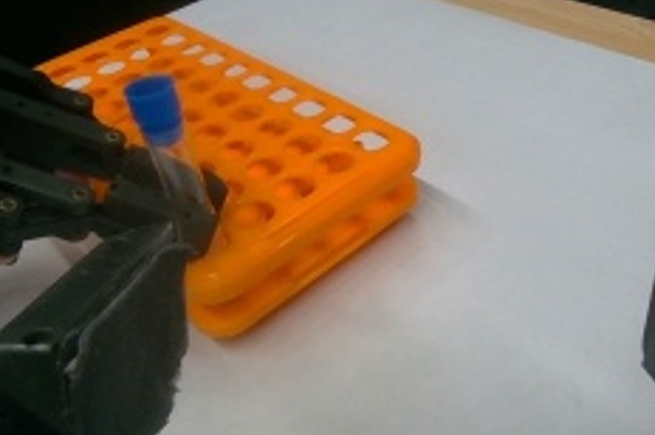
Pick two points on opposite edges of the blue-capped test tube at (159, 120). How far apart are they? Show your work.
Physical size ≈ 4.3 cm
Edges: (146, 77), (182, 196)
Size in pixels = √((182 - 146)² + (196 - 77)²) = 124 px
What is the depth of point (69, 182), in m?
0.207
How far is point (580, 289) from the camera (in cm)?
26.5
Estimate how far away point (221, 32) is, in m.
0.506
